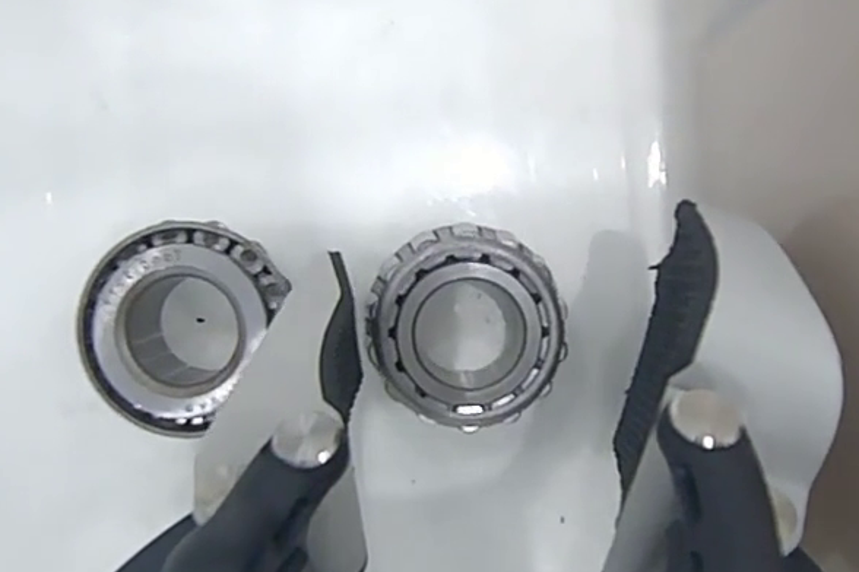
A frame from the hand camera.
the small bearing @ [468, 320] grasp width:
4 cm.
